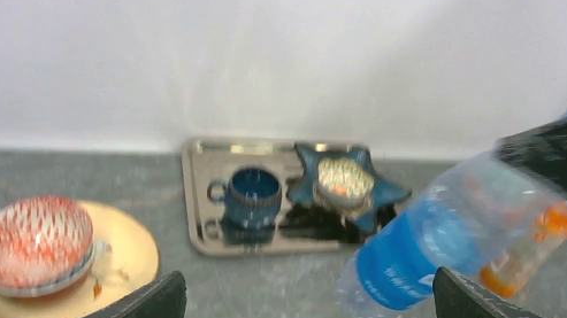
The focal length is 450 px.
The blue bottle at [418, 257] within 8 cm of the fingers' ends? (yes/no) no
